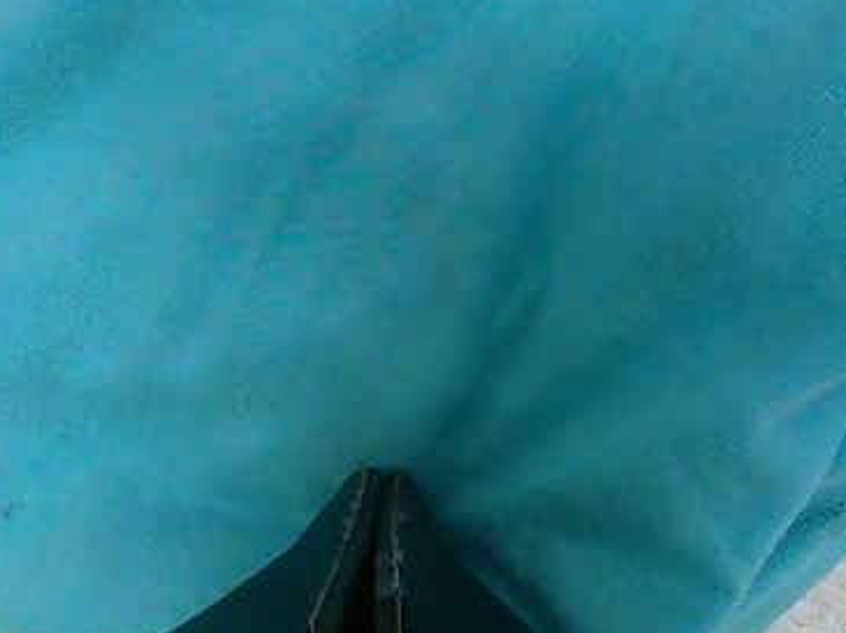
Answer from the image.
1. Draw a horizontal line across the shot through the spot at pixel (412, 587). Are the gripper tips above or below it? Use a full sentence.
In the shot, the gripper tips are above the spot at pixel (412, 587).
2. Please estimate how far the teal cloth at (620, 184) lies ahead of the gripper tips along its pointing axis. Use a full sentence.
The along-axis distance from the fingertips to the teal cloth at (620, 184) works out to 1.5 cm.
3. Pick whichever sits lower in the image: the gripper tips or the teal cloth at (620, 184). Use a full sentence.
In the image, the gripper tips appear lower than the teal cloth at (620, 184).
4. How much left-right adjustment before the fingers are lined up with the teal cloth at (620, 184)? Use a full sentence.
The lateral offset of the teal cloth at (620, 184) from the gripper fingertips is 3.3 cm to the right.
